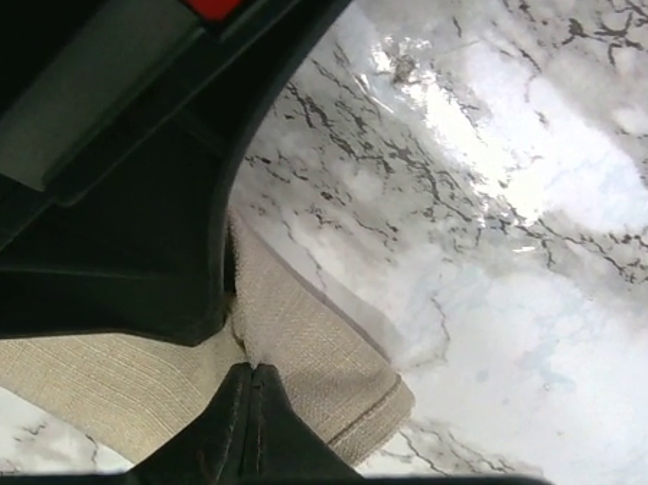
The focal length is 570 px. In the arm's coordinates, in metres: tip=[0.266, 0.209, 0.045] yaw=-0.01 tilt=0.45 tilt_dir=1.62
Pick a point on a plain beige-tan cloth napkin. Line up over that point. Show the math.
Plain beige-tan cloth napkin: at (127, 390)
Where the gripper would land: (261, 323)
Error right in the image: about -0.038 m
Error up in the image: about -0.010 m
Image right, in the arm's axes = (cos(yaw), sin(yaw)) = (cos(-0.01), sin(-0.01)) = (1.000, -0.010)
Image up, in the arm's axes = (-sin(yaw), cos(yaw)) = (0.010, 1.000)
Move = error right * image right + error up * image up = -0.038 * (1.000, -0.010) + (-0.010) * (0.010, 1.000) = (-0.038, -0.010) m
Target = tip + move = (0.266, 0.209) + (-0.038, -0.010) = (0.228, 0.199) m
Length of the move = sqrt((-0.038)^2 + (-0.010)^2) = 0.039 m
Lined up before the move (within 0.02 m)? 0.039 >= 0.02, so no
